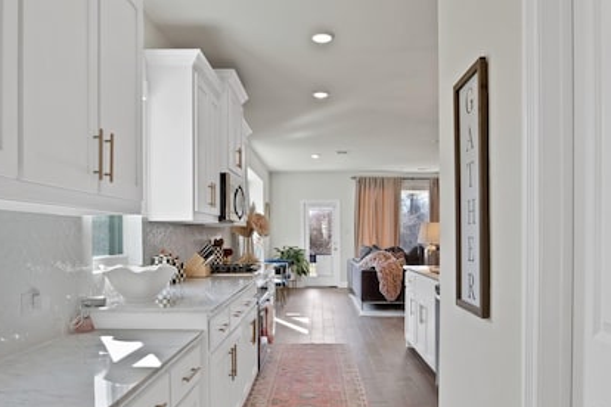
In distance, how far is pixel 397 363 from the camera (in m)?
4.55

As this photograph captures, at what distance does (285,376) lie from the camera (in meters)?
4.10

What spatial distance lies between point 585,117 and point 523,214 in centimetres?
29

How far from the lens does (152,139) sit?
315 centimetres

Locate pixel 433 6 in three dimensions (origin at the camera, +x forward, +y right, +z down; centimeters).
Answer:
(322, 81, -123)

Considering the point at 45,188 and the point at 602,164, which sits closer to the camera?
the point at 602,164

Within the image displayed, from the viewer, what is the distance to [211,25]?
3.50 m

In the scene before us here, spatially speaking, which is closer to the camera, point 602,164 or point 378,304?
point 602,164

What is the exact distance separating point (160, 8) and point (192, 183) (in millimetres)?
1142

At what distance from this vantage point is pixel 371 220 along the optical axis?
1083 cm

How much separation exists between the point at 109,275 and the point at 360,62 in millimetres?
2797

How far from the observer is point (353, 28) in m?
3.55

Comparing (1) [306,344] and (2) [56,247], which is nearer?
(2) [56,247]

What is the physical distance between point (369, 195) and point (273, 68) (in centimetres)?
682

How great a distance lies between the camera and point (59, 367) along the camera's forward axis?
151 cm

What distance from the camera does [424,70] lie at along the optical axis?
4.42 metres

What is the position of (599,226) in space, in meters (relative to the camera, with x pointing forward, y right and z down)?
(1.18, 0.70, 0.06)

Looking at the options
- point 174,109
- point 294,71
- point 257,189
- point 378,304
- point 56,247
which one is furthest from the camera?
point 257,189

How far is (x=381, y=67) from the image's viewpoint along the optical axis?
4351 millimetres

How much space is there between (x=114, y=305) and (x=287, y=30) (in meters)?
2.25

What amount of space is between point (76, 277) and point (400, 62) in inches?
123

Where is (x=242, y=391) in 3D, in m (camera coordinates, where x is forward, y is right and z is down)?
(3.20, -0.41, 1.25)

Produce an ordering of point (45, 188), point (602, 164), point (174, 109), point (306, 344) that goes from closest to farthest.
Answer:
point (602, 164), point (45, 188), point (174, 109), point (306, 344)
